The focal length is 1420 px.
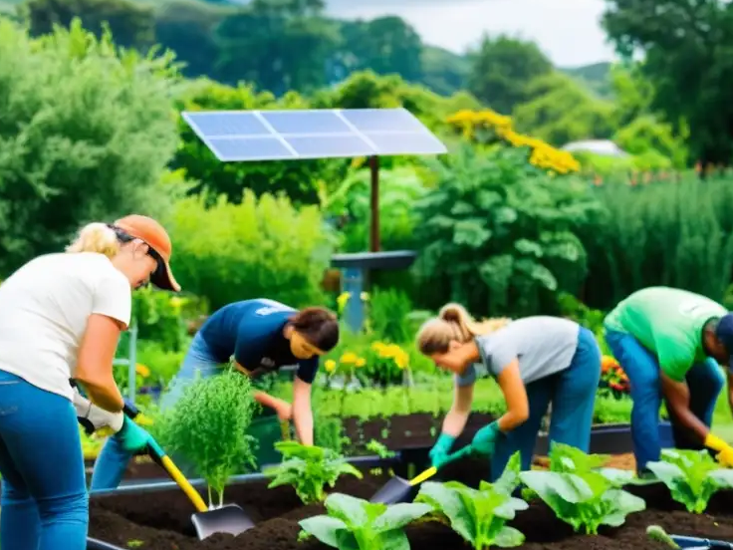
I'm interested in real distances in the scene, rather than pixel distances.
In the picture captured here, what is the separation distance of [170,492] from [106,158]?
4.70m

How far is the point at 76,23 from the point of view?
13186 millimetres

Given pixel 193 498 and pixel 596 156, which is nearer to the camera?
pixel 193 498

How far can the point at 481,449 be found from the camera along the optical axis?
7006 millimetres

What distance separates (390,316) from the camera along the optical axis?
38.0 ft

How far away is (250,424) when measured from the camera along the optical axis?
24.3 feet

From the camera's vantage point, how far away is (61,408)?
4370mm

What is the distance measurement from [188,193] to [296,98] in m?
4.21

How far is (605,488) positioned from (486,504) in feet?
1.97

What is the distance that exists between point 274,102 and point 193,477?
1566cm

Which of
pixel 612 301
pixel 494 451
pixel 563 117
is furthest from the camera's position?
pixel 563 117

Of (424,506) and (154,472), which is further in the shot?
(154,472)

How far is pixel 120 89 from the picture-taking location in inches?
437

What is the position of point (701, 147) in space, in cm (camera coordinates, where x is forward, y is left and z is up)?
(2019, -479, 182)

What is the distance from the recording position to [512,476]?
5.68m

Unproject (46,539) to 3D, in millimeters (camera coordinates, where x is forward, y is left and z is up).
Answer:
(4481, 1006, -831)

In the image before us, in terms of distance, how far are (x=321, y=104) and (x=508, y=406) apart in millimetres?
19933

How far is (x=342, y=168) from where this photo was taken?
19655 mm

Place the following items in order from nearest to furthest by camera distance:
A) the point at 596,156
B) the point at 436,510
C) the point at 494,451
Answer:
1. the point at 436,510
2. the point at 494,451
3. the point at 596,156

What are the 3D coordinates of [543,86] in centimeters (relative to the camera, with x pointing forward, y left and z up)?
(6331, -789, 842)

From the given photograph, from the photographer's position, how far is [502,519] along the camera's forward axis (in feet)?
17.2

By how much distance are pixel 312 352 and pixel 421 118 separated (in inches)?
720

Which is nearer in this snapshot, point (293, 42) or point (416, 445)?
point (416, 445)
